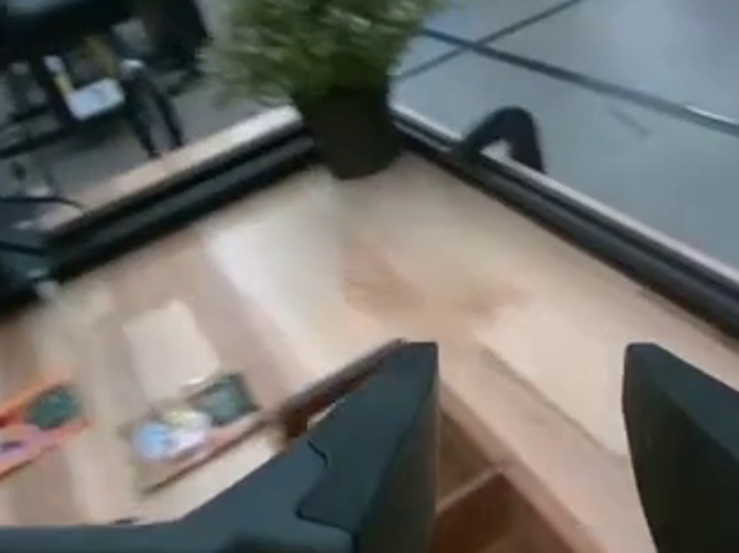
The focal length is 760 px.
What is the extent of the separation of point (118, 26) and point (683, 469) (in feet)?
3.501

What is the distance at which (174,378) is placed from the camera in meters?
0.493

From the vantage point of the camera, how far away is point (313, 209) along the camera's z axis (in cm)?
63.1

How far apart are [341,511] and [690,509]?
4.2 cm

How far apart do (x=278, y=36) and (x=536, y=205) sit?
213mm

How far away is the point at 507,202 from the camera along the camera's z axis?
21.69 inches

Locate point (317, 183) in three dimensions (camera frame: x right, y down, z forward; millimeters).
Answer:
(-42, -80, 665)

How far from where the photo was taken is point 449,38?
3423 mm

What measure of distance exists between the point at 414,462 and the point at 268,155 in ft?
2.075

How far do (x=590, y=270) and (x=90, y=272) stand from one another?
403 millimetres

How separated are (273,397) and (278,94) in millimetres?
234

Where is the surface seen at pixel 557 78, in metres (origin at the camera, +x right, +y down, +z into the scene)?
(0.717, -0.755, 2.817)

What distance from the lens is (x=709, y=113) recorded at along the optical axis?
229.0cm

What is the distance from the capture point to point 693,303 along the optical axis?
401mm

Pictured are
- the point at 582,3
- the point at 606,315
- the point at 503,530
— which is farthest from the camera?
the point at 582,3

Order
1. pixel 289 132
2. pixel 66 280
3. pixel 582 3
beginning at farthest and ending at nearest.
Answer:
pixel 582 3 → pixel 289 132 → pixel 66 280

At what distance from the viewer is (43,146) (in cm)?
330.9

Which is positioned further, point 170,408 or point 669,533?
point 170,408

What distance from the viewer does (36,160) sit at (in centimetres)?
328.6

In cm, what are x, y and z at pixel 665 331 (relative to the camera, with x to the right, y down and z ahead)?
(16.0, 3.0, 39.9)

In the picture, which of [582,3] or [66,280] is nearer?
[66,280]

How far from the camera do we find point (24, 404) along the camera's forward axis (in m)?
0.517

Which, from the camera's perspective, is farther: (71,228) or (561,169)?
(561,169)
